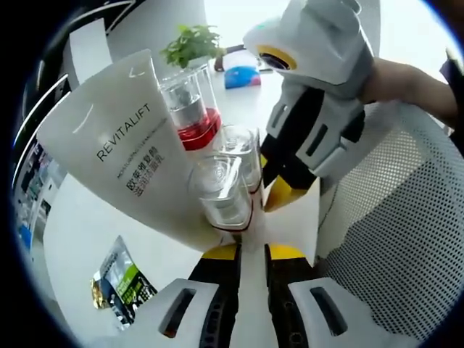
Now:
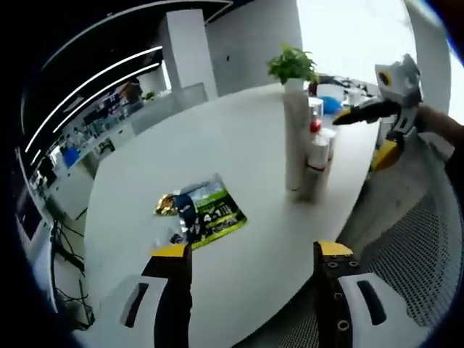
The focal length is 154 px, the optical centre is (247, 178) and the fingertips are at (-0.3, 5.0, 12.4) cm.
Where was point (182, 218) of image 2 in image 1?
[118, 310]
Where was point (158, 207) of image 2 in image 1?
[95, 299]
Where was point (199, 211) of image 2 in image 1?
[124, 301]
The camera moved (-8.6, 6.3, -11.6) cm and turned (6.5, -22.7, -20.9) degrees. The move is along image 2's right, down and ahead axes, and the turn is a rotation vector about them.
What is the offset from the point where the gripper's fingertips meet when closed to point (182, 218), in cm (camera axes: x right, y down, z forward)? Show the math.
Same point in image 1: (118, 310)
Lens distortion: too large to triangulate
Depth: about 27.4 cm
Right of the camera: about -12.6 cm
Down from the camera: about 7.8 cm
Offset = (right, down, depth) - fingertips = (-12.6, 7.8, 27.4) - (-0.3, 5.0, 12.4) = (-12.3, 2.8, 15.0) cm
Between the fingers? no
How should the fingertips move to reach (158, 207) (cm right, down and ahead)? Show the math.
Same point in image 1: (95, 299)
Lens distortion: too large to triangulate
Depth: about 30.3 cm
Right of the camera: about -20.3 cm
Down from the camera: about 6.7 cm
Offset = (right, down, depth) - fingertips = (-20.3, 6.7, 30.3) - (-0.3, 5.0, 12.4) = (-20.0, 1.7, 17.9) cm
Between the fingers? no
